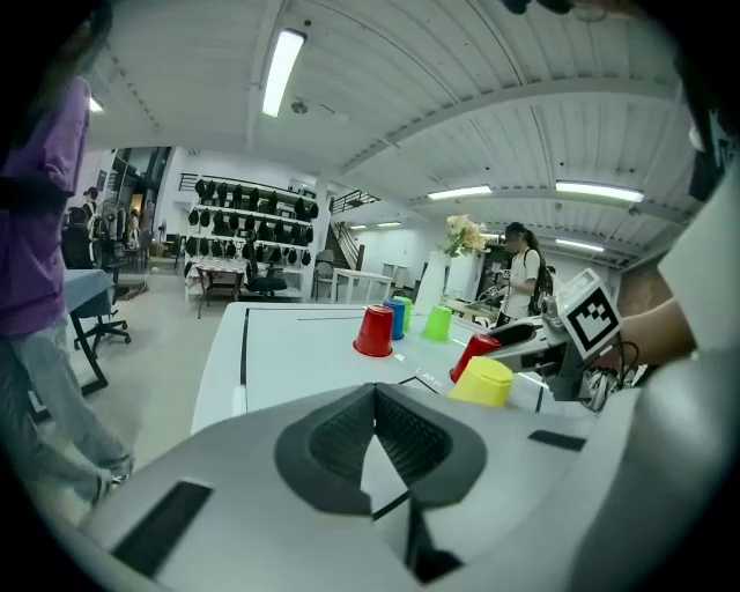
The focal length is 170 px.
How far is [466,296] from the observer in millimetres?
5106

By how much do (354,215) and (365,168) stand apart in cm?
178.7

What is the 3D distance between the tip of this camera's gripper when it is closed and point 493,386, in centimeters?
10.8

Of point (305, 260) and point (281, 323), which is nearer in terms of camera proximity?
point (281, 323)

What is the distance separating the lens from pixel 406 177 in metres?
3.23

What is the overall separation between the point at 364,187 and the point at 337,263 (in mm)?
2285

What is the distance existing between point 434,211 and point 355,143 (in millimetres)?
2924

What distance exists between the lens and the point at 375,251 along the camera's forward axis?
5.22m

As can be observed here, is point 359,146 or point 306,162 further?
point 306,162

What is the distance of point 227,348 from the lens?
20.9 centimetres

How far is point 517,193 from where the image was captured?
2.29 meters

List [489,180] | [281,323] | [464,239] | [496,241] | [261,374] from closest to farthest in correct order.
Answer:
[261,374], [281,323], [464,239], [489,180], [496,241]

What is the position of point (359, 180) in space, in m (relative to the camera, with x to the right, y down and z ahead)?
(-0.257, -2.661, 3.518)

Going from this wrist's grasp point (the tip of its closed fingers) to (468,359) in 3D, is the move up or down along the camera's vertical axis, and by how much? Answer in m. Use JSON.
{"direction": "down", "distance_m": 0.037}

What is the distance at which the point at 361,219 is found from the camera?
496.9cm

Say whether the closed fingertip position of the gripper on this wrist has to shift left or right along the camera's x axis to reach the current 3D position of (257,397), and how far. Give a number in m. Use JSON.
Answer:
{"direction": "left", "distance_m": 0.127}

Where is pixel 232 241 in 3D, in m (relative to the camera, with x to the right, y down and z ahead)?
(-2.052, -0.851, 2.142)

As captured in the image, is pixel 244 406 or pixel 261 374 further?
pixel 261 374

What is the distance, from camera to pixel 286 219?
8.216 ft

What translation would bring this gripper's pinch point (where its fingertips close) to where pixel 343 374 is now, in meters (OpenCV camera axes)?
(-0.044, 0.052, 0.118)

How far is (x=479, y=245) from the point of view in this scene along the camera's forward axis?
1.756ft

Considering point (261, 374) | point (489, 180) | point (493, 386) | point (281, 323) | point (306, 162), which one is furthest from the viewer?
point (306, 162)

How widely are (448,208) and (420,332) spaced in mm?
4779

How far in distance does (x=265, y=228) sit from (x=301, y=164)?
162.8 cm

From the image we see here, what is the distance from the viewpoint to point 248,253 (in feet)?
7.55

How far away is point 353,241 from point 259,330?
5.30 metres

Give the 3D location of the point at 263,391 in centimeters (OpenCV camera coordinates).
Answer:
(-11.8, 10.3, 16.1)
